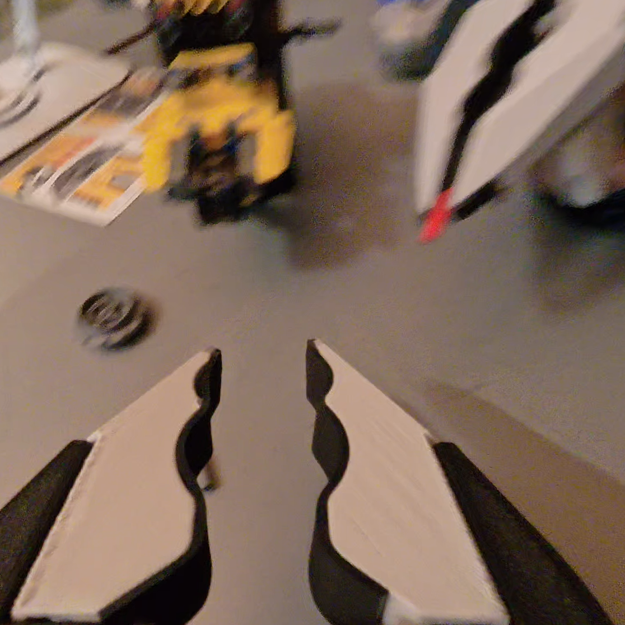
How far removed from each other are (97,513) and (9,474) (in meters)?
0.16

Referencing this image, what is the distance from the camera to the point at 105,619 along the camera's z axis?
0.173ft

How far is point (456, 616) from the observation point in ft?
0.19

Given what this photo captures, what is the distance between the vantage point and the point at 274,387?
213mm

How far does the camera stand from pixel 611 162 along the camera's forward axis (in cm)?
18.3

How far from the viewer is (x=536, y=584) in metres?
0.07

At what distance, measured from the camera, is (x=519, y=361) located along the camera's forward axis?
216 mm

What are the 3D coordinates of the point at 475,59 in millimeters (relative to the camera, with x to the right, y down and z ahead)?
(53, -83, 182)

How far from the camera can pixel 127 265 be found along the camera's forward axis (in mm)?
279

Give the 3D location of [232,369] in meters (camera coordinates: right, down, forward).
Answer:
(-0.041, 0.030, 0.221)

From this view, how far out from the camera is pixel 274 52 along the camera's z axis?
0.842 feet

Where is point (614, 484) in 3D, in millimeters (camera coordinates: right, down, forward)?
(113, 67, 175)

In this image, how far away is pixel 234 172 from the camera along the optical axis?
0.676ft
